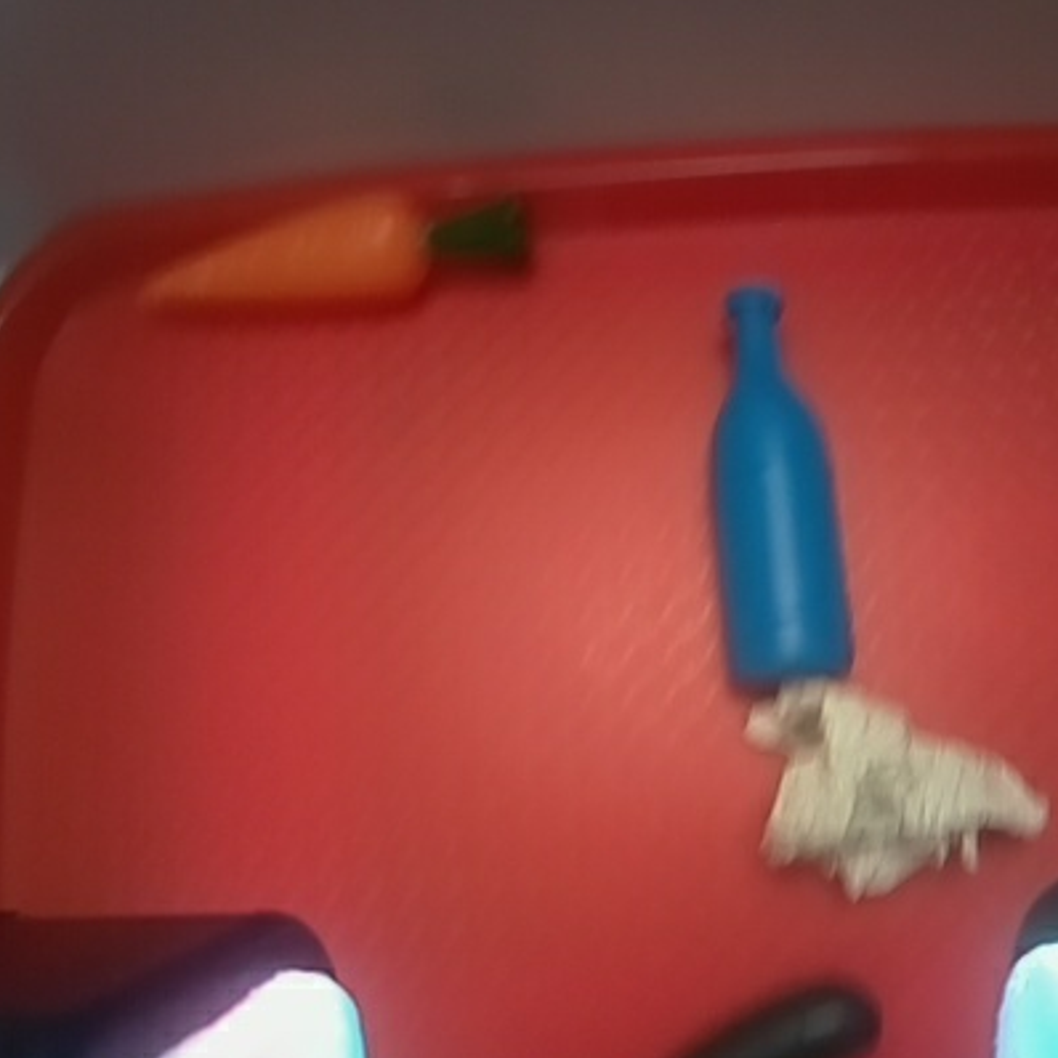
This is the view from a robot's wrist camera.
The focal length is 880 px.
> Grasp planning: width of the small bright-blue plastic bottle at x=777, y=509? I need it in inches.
Just about 1.4 inches.
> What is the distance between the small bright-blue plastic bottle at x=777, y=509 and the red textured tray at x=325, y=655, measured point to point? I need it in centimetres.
14.1 centimetres
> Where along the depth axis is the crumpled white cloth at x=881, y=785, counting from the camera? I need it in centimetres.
Maybe 23.1 centimetres.
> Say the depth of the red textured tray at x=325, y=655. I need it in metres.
The camera is 0.264 metres from the red textured tray at x=325, y=655.
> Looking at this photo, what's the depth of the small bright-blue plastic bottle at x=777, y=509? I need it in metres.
Its depth is about 0.242 metres.
